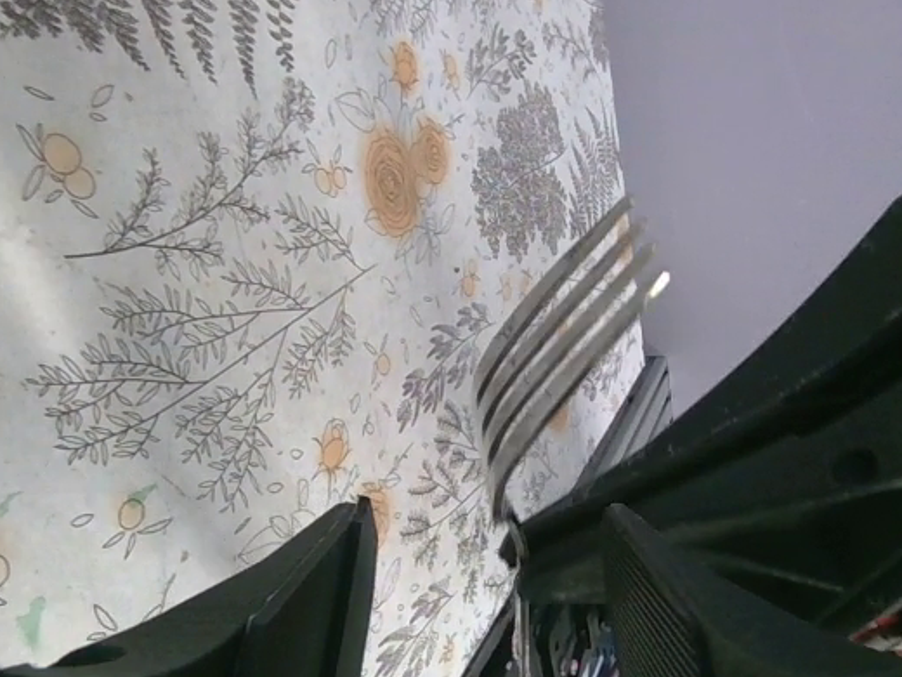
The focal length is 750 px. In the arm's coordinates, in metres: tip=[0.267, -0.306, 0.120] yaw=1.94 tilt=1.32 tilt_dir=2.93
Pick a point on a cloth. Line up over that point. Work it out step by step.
Cloth: at (165, 226)
Spot straight below the gripper: (108, 499)
Error right in the picture ≈ 0.013 m
Error up in the picture ≈ 0.077 m
Picture right, in the arm's axes = (cos(yaw), sin(yaw)) = (cos(1.94), sin(1.94)) = (-0.361, 0.933)
Picture up, in the arm's axes = (-sin(yaw), cos(yaw)) = (-0.933, -0.361)
Move = error right * picture right + error up * picture up = 0.013 * (-0.361, 0.933) + 0.077 * (-0.933, -0.361) = (-0.077, -0.016) m
Goal = tip + move = (0.267, -0.306) + (-0.077, -0.016) = (0.190, -0.322) m
Length of the move = sqrt((-0.077)^2 + (-0.016)^2) = 0.079 m
Lined up already (within 0.02 m)? 0.079 >= 0.02, so no
